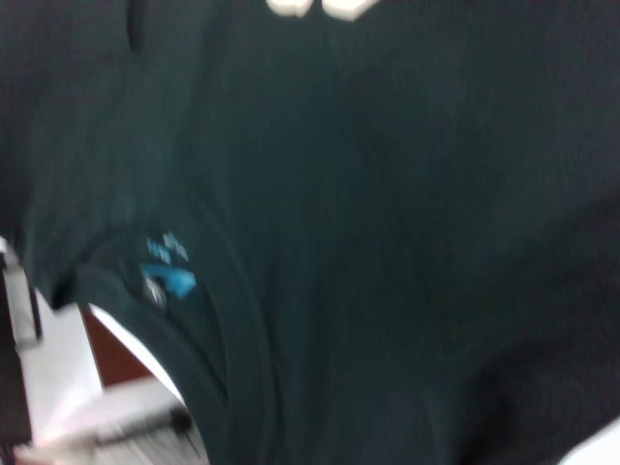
Let me know whether the surface at [358, 222] is farther from the camera than 30 centimetres.
no

Need the closer of the surface at [144, 227] and the surface at [266, 280] to the camera.
the surface at [266, 280]

Work out how far the surface at [92, 23] is from the camera's viewpoint. A rough figure will do. Write numbers in words.
thirty-five centimetres

the depth at the surface at [160, 25]? A rough figure will do. Write numbers in words.
thirty-three centimetres

What's the camera's distance to the surface at [129, 14]? A rough figure will do. Write numbers in words.
thirty-four centimetres

Depth to the surface at [128, 23], please. A rough figure will do. Write numbers in words.
thirty-four centimetres

